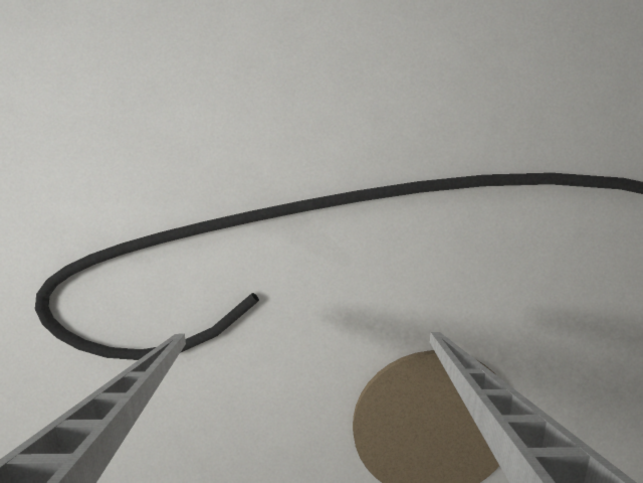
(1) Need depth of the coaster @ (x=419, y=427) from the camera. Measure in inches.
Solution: about 7.8 inches
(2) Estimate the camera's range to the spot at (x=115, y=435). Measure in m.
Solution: about 0.088 meters
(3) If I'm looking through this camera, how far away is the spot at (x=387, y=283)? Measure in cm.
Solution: about 18.7 centimeters
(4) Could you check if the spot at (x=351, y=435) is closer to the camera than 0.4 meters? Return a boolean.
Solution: true
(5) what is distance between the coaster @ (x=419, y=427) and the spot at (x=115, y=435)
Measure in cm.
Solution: about 16.9 centimeters
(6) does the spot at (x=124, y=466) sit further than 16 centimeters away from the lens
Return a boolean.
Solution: true
